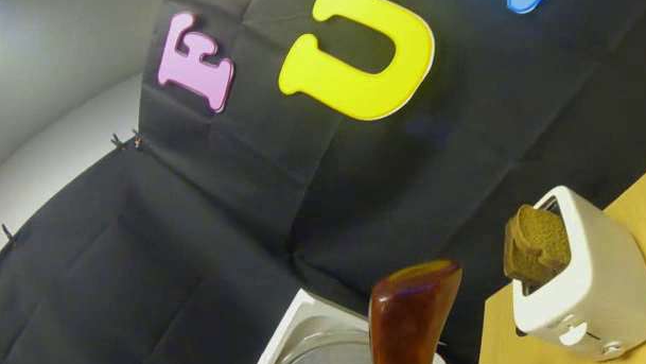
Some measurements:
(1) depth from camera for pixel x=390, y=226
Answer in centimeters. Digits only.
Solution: 84.6
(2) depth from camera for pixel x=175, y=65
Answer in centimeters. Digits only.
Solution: 92.9
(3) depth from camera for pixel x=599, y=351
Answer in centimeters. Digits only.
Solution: 24.7
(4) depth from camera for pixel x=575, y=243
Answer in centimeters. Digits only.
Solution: 28.7
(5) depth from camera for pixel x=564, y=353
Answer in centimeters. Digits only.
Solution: 35.5
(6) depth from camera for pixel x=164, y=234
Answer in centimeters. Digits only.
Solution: 107.8
